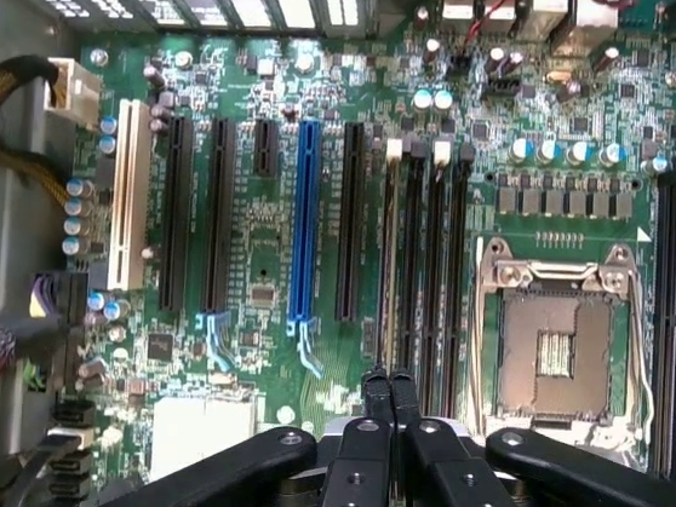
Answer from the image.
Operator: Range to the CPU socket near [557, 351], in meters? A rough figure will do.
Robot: 0.21m
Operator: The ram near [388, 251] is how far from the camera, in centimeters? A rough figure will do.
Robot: 22cm
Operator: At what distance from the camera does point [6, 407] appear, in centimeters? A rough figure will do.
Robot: 21cm
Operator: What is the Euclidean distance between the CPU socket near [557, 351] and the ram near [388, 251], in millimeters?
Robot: 89mm
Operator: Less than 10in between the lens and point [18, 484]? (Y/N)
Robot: Y
